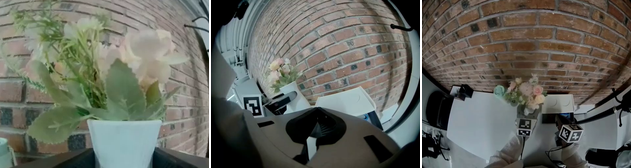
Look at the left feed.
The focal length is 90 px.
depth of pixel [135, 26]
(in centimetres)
Depth: 33.0 centimetres.
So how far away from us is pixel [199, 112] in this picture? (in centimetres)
35.7 centimetres from the camera.
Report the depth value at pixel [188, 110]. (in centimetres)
It's roughly 31.8 centimetres from the lens.
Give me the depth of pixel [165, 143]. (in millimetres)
The camera is 238 millimetres from pixel [165, 143].
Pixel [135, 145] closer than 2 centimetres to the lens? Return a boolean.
false
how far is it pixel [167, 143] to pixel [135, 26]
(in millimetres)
Close to 471 millimetres.
